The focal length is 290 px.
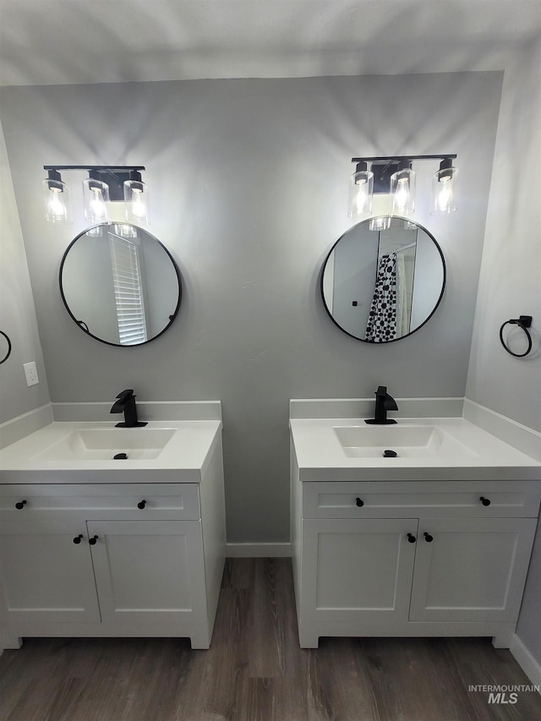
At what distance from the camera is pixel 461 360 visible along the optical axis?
4.99 feet

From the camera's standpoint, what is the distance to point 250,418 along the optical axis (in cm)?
159

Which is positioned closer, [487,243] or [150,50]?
[150,50]

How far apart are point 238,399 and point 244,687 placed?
46.3 inches

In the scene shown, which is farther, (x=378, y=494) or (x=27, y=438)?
(x=27, y=438)

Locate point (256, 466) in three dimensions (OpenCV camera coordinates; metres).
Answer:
(-0.08, 0.60, 1.64)

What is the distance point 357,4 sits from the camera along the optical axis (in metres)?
1.01

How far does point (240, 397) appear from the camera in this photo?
157 cm

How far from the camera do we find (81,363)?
5.04 feet

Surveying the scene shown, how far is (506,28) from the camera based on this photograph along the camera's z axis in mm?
1099

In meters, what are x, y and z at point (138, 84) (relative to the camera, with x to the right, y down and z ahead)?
(-0.61, -1.27, 1.32)

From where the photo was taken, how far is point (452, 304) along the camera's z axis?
1.47m

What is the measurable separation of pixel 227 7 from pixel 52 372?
175 centimetres

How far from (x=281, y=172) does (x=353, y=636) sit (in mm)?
2170

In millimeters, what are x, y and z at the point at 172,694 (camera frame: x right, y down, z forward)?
(-384, 1312, 1127)

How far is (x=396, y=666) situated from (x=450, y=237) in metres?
1.95

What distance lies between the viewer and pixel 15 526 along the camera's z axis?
1.16 meters

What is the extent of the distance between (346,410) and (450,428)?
0.52 metres

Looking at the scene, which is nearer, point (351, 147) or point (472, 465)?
point (472, 465)

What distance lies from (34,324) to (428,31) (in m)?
2.16

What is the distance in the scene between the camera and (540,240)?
112 centimetres
